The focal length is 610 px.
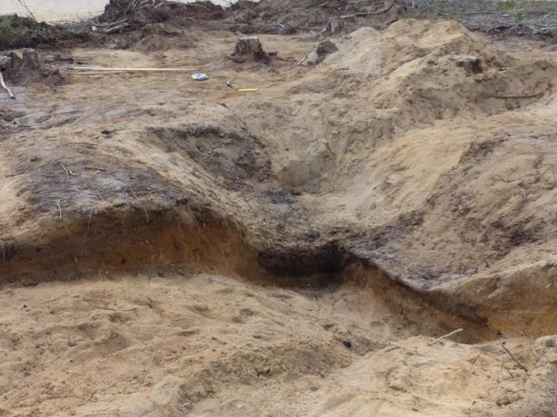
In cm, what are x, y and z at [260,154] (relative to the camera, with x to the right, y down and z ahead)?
(-19, -57, 655)

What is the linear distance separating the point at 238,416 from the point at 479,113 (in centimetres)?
515

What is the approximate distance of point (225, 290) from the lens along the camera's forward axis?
179 inches

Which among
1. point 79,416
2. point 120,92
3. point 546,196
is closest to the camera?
point 79,416

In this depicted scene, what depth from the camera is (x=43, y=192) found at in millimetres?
4561

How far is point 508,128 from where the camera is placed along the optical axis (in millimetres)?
6083

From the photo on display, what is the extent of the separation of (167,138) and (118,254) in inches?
68.0

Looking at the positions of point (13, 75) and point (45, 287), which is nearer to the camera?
point (45, 287)

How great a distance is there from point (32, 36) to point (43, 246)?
27.9 feet

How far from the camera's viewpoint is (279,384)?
3378mm

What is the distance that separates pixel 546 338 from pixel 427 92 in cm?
427

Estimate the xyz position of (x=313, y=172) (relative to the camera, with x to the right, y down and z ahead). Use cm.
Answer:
(37, -39, 659)

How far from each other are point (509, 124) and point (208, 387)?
177 inches

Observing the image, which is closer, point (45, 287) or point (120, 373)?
point (120, 373)

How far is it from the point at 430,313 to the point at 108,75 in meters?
6.64

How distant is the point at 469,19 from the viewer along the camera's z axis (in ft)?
42.1

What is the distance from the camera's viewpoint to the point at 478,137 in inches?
232

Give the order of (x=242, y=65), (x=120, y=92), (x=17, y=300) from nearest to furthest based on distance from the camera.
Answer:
(x=17, y=300) < (x=120, y=92) < (x=242, y=65)

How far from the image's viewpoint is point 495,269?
14.4 feet

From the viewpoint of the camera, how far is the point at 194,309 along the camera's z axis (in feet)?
13.5

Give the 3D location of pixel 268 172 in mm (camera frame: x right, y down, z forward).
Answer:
(-103, -375, 6415)

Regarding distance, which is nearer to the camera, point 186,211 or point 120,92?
point 186,211

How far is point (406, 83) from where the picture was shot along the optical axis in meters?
7.16
